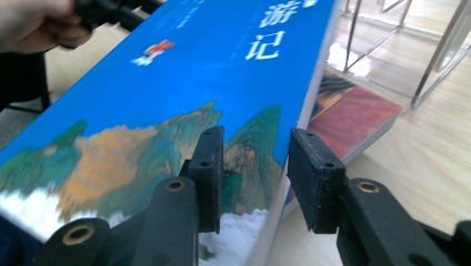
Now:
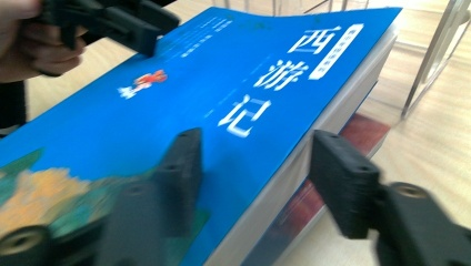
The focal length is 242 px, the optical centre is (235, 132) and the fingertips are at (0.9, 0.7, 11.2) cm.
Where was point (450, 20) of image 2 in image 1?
[469, 5]
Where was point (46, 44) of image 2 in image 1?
[67, 25]
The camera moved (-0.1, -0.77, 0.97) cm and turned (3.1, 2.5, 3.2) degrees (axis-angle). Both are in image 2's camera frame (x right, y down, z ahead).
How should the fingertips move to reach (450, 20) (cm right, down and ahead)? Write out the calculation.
In image 1: (469, 5)
Lens distortion: small, but the parallax is too slight for a reliable depth
Estimated depth ≈ 16.0 cm
Right of the camera = (x − centre x) × depth / focal length = (450 − 235) × 16.0 / 242 = 14.2 cm
Down from the camera = (y − centre y) × depth / focal length = (20 − 132) × 16.0 / 242 = -7.4 cm
From the fingertips = (right, down, depth) − fingertips = (14.2, -7.4, 16.0) − (0.9, 0.7, 11.2) = (13.3, -8.1, 4.8) cm
Is that point where the fingertips would close? no
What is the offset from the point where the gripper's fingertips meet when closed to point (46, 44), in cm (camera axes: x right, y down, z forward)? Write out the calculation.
In image 1: (67, 25)
Lens distortion: small
Without the rotation = (67, 25) rotated by (-3.1, -2.5, -3.2) degrees = (49, 47)
Disparity in x = 49 − 46 = 3 px, too small to triangulate
Estimated depth ≈ 21.5 cm
Right of the camera ≈ -17.0 cm
Down from the camera ≈ -7.9 cm
From the fingertips = (right, down, depth) − fingertips = (-17.0, -7.9, 21.5) − (0.9, 0.7, 11.2) = (-17.9, -8.6, 10.3) cm
Is that point where the fingertips would close? no
